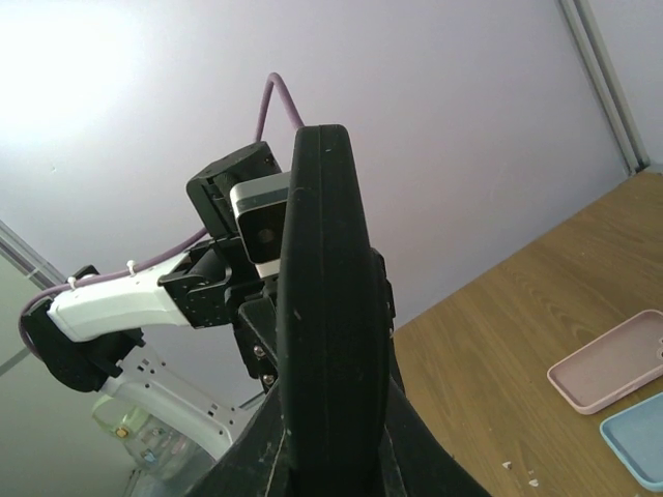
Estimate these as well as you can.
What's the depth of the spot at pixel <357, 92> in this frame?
0.686 m
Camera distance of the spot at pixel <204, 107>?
0.677 m
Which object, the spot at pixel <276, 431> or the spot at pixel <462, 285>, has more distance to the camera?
the spot at pixel <462, 285>
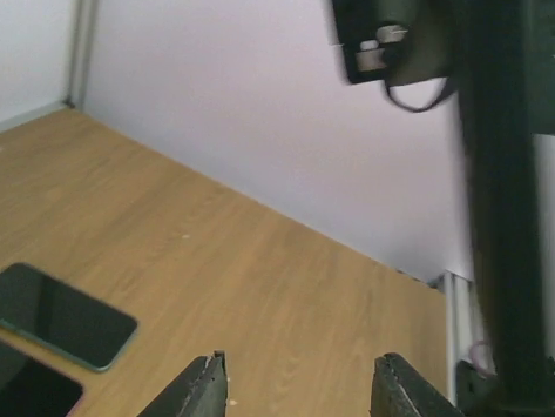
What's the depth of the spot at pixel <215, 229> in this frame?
0.663 m
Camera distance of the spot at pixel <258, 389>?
0.474 m
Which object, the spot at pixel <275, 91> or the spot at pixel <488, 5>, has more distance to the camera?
the spot at pixel <275, 91>
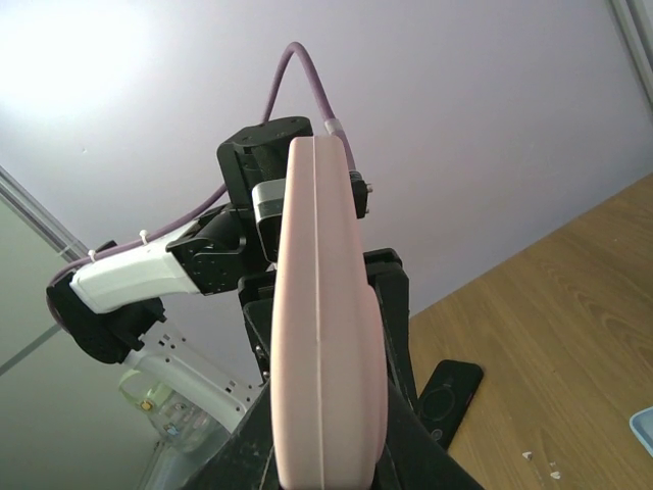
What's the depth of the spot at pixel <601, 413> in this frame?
0.423 m
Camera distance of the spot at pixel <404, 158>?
0.716 m
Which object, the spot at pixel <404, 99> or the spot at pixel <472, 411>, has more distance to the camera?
the spot at pixel <404, 99>
